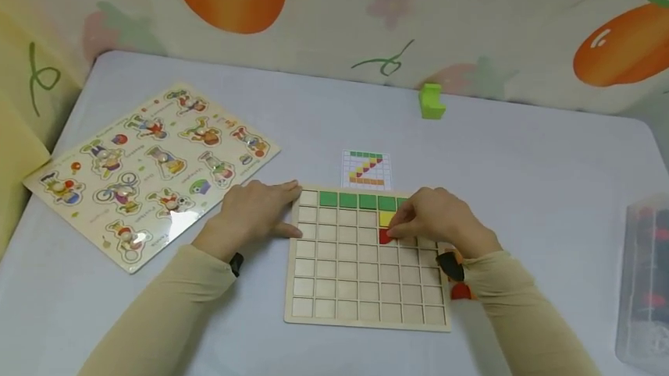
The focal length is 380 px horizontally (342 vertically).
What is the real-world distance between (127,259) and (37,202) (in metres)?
0.163

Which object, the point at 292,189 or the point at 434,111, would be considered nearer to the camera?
the point at 292,189

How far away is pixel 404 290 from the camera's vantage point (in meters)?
0.509

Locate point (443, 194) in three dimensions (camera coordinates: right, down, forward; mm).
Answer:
(138, 11, 495)

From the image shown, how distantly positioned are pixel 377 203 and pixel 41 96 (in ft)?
1.735

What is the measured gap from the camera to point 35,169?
0.507 meters

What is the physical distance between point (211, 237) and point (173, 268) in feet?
0.175

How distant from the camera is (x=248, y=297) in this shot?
47.0 cm

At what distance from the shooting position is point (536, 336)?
363 mm

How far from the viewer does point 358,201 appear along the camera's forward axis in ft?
1.879

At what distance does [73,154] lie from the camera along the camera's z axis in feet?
1.749

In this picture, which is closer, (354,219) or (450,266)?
(450,266)

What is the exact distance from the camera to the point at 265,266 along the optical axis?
495 mm

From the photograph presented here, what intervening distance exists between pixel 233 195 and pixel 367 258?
209 mm

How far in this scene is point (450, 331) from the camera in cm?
49.9

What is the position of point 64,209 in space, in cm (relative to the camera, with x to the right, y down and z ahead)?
(-36.9, 3.3, 48.8)

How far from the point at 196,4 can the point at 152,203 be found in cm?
33.5

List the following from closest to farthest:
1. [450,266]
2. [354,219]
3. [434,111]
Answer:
[450,266] → [354,219] → [434,111]

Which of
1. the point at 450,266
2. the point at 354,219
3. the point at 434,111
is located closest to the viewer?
the point at 450,266

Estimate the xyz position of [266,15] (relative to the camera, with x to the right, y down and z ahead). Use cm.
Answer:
(-10.3, -28.5, 58.7)

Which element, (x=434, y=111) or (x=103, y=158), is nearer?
(x=103, y=158)

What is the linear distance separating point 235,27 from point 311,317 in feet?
1.638

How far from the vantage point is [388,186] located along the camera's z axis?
602mm
